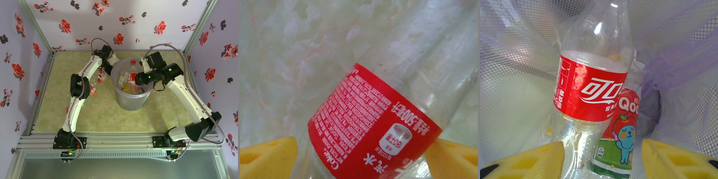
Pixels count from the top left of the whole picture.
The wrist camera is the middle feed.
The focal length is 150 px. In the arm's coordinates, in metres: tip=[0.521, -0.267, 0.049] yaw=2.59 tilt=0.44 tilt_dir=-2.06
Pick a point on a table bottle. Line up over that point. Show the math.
Table bottle: pixel (377, 134)
Where the gripper would land: (360, 135)
Error right in the image ≈ 0.008 m
Error up in the image ≈ 0.012 m
Image right, in the arm's axes = (cos(yaw), sin(yaw)) = (cos(2.59), sin(2.59)) = (-0.852, 0.524)
Image up, in the arm's axes = (-sin(yaw), cos(yaw)) = (-0.524, -0.852)
Move = error right × image right + error up × image up = 0.008 × (-0.852, 0.524) + 0.012 × (-0.524, -0.852) = (-0.013, -0.006) m
Goal = tip + move = (0.521, -0.267) + (-0.013, -0.006) = (0.508, -0.273) m
Length of the move = √((-0.013)² + (-0.006)²) = 0.014 m
Lined up before moving (within 0.02 m)? 0.014 < 0.02, so yes
